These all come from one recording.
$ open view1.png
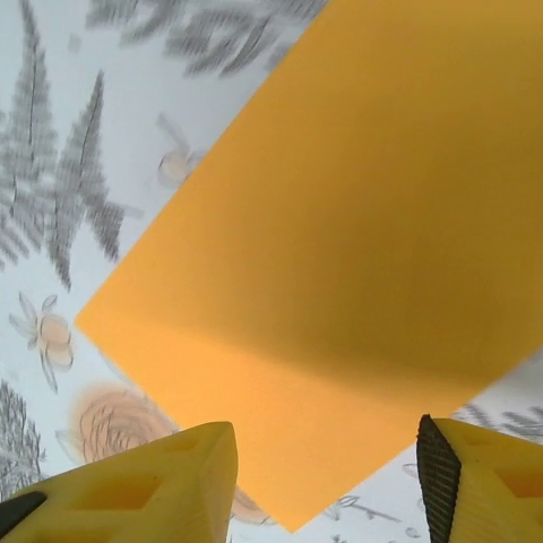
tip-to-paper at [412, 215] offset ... Right 2 centimeters; up 4 centimeters; forward 3 centimeters
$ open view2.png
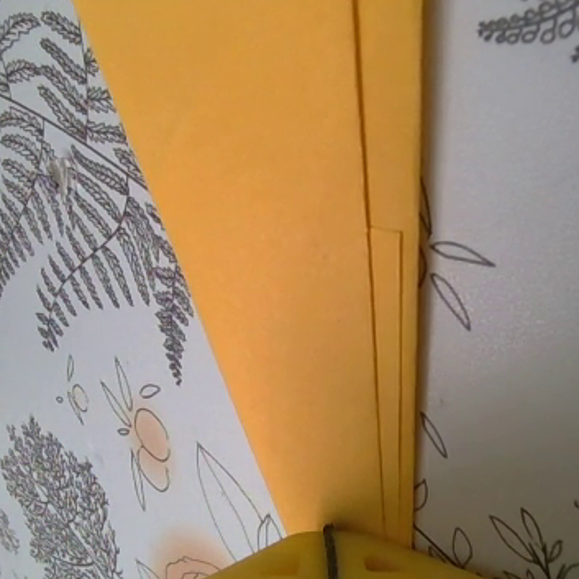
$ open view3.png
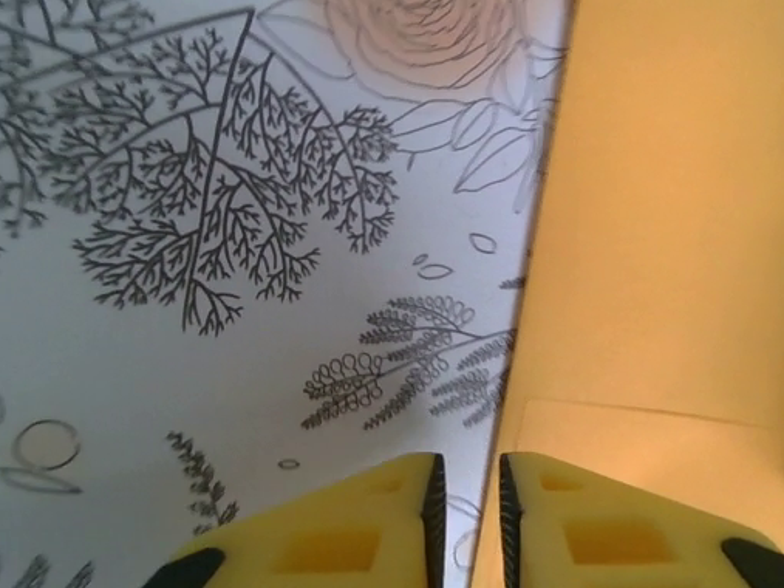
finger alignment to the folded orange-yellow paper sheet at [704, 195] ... Right 5 centimeters; up 3 centimeters
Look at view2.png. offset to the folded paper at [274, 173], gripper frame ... Left 1 centimeter; up 6 centimeters; forward 0 centimeters
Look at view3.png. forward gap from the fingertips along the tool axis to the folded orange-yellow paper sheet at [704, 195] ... 5 centimeters
